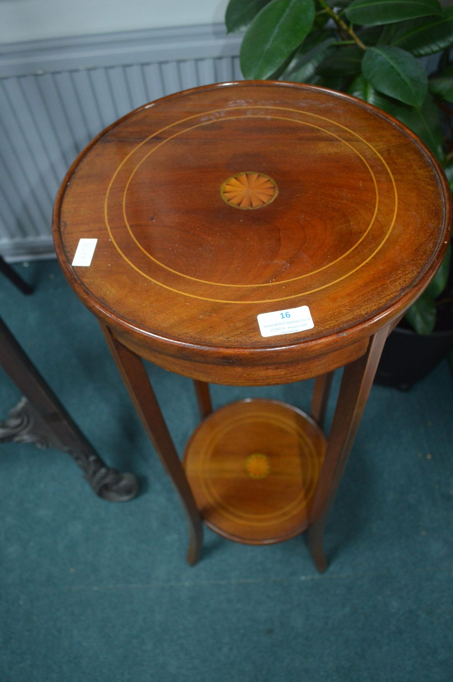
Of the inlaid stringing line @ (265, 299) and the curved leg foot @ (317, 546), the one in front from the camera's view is the inlaid stringing line.
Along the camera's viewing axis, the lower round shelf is 46.1 inches out.
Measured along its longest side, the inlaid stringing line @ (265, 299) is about 11.5 inches.
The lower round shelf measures 9.3 inches across.
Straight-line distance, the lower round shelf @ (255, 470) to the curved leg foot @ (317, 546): 6.4 inches.
